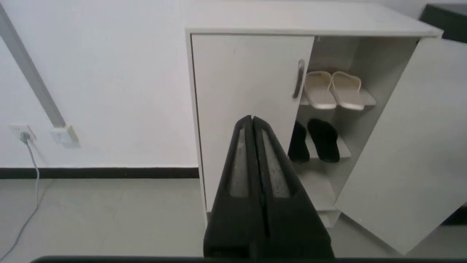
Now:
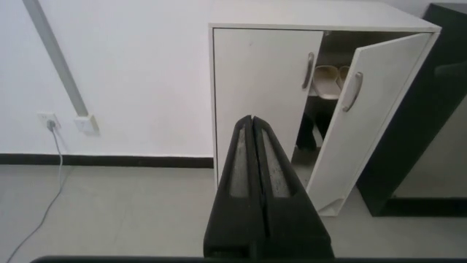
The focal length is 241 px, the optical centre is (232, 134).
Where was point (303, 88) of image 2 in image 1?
[294, 98]
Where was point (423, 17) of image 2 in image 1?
[420, 18]
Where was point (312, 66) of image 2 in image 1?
[303, 74]
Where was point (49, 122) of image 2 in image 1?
[23, 134]
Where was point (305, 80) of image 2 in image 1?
[295, 89]
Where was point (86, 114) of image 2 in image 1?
[63, 124]
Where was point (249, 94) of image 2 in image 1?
[235, 105]
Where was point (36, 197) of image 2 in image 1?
[9, 215]
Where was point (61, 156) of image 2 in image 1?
[37, 169]
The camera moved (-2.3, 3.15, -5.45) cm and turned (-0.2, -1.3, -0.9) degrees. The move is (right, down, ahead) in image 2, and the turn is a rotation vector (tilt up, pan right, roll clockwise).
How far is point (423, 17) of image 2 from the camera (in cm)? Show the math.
Match in image 1: (420, 18)
Lens distortion: small
Corrected for the turn = (420, 18) rotated by (0.2, 1.3, 0.9) degrees = (431, 18)
Parallax in x = 431 − 423 = 8 px, too small to triangulate
Depth by eye ≈ 71.9 cm
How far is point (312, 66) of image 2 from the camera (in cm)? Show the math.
Match in image 1: (303, 74)
Lens distortion: small
Corrected for the turn = (303, 74) rotated by (0.2, 1.3, 0.9) degrees = (310, 74)
Parallax in y = 74 − 66 = 8 px, too small to triangulate
Depth by eye ≈ 53.6 cm
